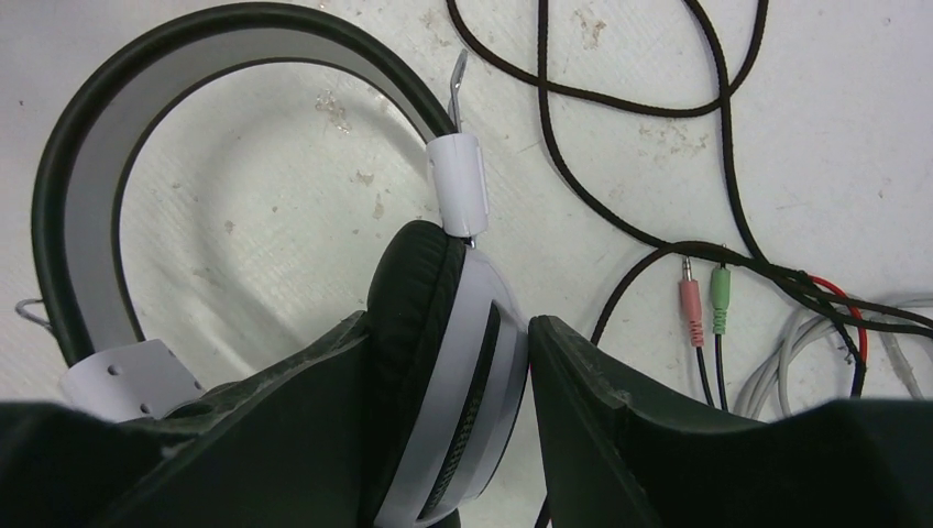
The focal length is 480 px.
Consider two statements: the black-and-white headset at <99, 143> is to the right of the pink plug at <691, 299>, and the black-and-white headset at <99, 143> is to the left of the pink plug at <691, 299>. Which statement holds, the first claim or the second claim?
the second claim
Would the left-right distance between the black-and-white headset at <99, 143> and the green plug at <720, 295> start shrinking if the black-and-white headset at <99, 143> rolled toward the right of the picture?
yes
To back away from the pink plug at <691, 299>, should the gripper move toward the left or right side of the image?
left
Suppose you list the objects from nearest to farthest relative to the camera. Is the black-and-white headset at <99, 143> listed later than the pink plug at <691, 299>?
no
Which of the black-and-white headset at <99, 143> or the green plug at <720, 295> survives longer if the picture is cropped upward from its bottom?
the black-and-white headset
